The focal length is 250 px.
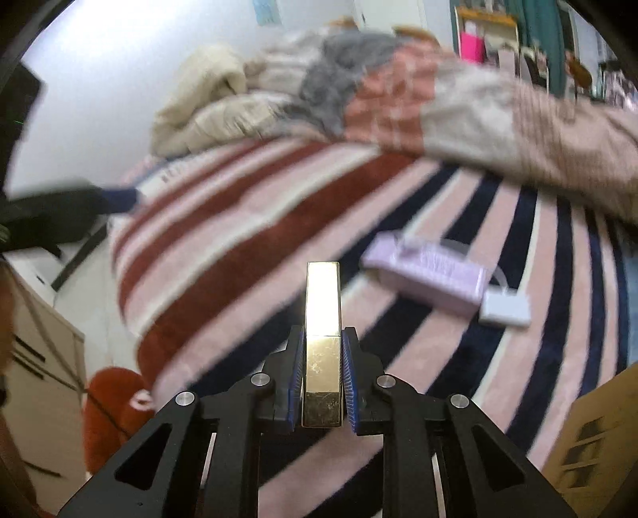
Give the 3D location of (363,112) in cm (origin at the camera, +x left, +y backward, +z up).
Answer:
(-8.4, -37.4, 28.9)

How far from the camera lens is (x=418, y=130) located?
329 mm

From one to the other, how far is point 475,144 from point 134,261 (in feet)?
1.81

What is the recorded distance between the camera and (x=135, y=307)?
9.63 inches

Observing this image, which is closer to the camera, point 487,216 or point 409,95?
point 487,216

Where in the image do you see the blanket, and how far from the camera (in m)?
(247, 255), 0.257 m

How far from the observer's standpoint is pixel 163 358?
7.60 inches

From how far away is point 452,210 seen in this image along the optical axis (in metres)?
0.26

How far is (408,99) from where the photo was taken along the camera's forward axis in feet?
1.07

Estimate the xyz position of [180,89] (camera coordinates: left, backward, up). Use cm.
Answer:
(36.1, -43.4, 47.8)

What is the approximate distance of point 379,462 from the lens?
0.12m

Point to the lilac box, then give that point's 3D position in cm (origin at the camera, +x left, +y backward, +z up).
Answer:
(427,271), at (-8.7, -18.1, 0.0)

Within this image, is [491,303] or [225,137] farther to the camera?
[225,137]

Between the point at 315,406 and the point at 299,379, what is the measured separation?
22 mm

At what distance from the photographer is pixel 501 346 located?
152 mm

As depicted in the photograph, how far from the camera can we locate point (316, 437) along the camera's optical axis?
0.14 meters

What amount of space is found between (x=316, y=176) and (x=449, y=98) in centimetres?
27.2

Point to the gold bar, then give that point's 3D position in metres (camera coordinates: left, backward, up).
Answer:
[322, 319], at (-0.002, -0.114, -0.022)

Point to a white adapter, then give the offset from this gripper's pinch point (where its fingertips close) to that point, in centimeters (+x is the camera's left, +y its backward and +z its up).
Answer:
(505, 309), offset (-15.4, -3.0, 0.5)

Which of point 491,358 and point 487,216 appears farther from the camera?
point 487,216

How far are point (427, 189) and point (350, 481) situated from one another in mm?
331
